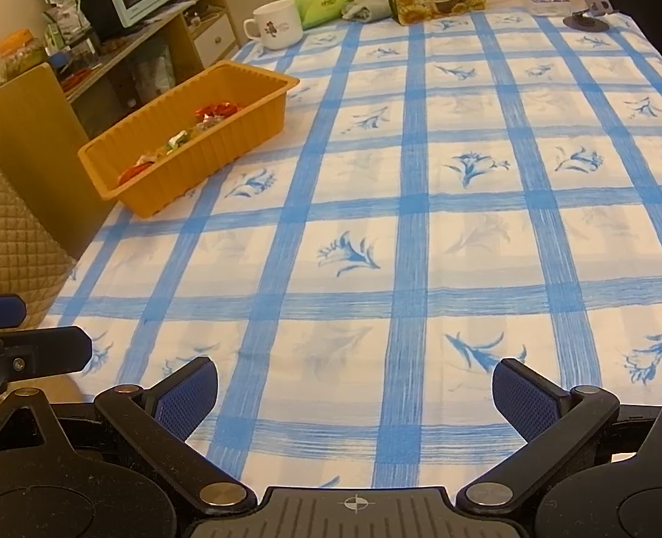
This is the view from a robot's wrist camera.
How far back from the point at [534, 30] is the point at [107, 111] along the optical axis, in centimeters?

77.5

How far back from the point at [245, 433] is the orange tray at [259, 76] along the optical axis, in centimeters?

27.1

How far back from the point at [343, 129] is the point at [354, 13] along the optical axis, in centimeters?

26.0

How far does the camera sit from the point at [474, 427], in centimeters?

26.9

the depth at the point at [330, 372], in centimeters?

32.4

